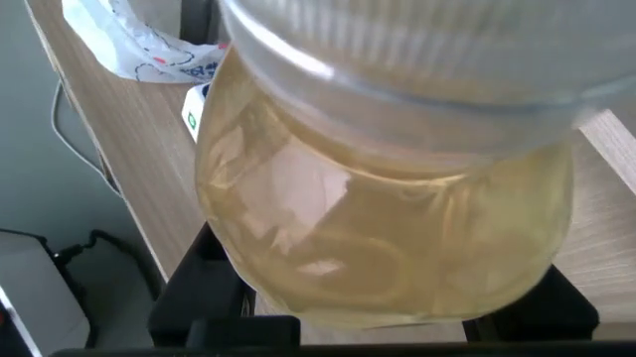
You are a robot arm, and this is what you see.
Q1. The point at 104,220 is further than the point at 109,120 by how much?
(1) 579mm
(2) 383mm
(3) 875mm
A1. (1) 579mm

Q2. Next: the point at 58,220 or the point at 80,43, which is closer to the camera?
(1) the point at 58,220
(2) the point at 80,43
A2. (2) the point at 80,43

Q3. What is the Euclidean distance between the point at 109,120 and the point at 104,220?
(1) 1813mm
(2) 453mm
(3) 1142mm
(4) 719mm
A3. (4) 719mm

